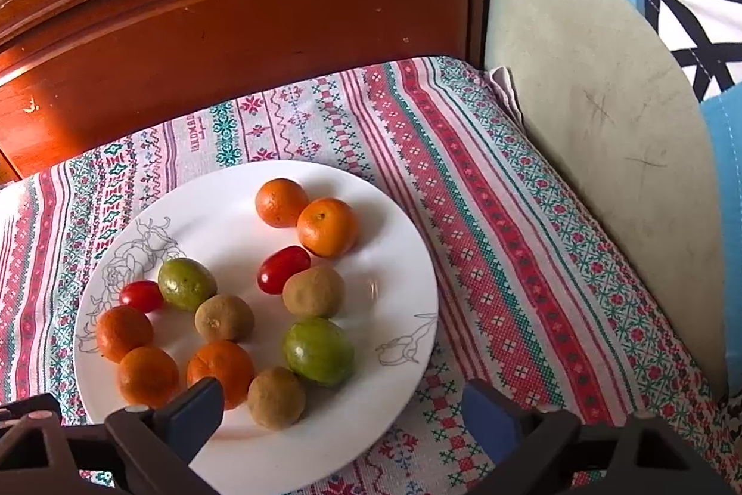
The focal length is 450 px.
<question>Is the kiwi @ (224,316)'s pixel x-coordinate less than half the image width?
A: yes
B: no</question>
<answer>A</answer>
<question>Printing this photo line by line beginning at the top, would the green fruit @ (317,349) start printing later than the red cherry tomato @ (290,260)?
A: no
B: yes</question>
<answer>B</answer>
